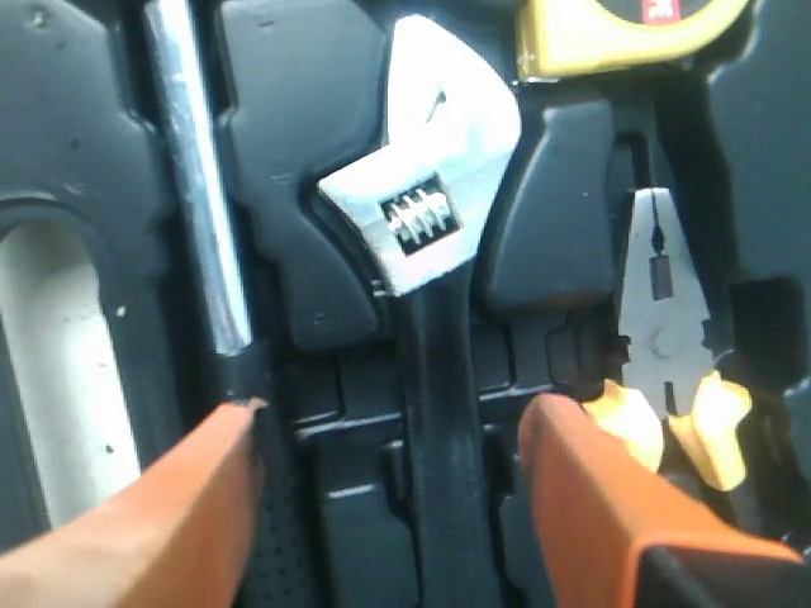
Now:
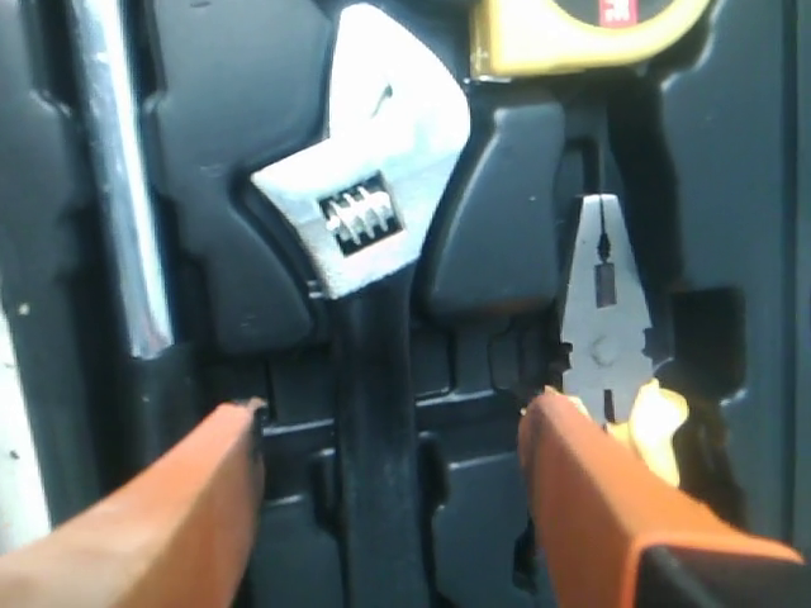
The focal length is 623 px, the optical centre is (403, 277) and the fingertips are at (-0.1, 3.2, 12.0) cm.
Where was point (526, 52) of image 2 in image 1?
[572, 52]
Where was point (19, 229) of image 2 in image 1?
[114, 238]
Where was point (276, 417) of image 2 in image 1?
[346, 411]
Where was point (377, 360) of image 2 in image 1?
[439, 355]
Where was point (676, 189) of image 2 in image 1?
[727, 179]
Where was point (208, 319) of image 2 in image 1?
[282, 318]
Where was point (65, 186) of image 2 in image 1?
[152, 198]
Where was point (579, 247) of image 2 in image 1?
[633, 240]
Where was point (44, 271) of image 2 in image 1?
[137, 276]
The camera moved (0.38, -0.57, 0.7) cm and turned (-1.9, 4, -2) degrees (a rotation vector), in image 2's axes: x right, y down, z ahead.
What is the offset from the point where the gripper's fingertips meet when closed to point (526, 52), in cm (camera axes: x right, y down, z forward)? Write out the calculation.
Match in image 1: (572, 52)
Lens distortion: small
Without the rotation = (572, 52) rotated by (1.9, -4, 2) degrees = (536, 38)
Parallax in y = 38 - 52 = -14 px
Pixels from centre = 38 - 277 = -239 px
Depth = (focal length · move down - pixels from centre · move ahead) / parallax = (623 · (-0.57) - (-239) · 0.7) / (-14) = (-355.11 - (-167.3)) / (-14) = -187.81 / (-14) = 13.4 cm
Right of the camera = (x - centre x) · depth / focal length = (526 - 403) · 13.4 / 623 = 2.6 cm
Down from the camera = (y - centre y) · depth / focal length = (52 - 277) · 13.4 / 623 = -4.8 cm
From the fingertips = (right, down, depth) - fingertips = (2.6, -4.8, 13.4) - (-0.1, 3.2, 12.0) = (2.7, -8.0, 1.4) cm
Between the fingers? no
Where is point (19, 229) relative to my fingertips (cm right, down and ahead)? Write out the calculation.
Match in image 1: (114, 238)
Lens distortion: small
Without the rotation = (114, 238) rotated by (1.9, -4, 2) degrees = (60, 204)
Parallax in x = 60 - 19 = 41 px
Pixels from centre = 60 - 403 = -343 px
Depth = (focal length · move right - pixels from centre · move ahead) / parallax = (623 · 0.38 - (-343) · 0.7) / 41 = (236.74 - (-240.1)) / 41 = 476.84 / 41 = 11.6 cm
Right of the camera = (x - centre x) · depth / focal length = (19 - 403) · 11.6 / 623 = -7.1 cm
Down from the camera = (y - centre y) · depth / focal length = (229 - 277) · 11.6 / 623 = -0.9 cm
From the fingertips = (right, down, depth) - fingertips = (-7.1, -0.9, 11.6) - (-0.1, 3.2, 12.0) = (-7.0, -4.1, -0.4) cm
Between the fingers? no
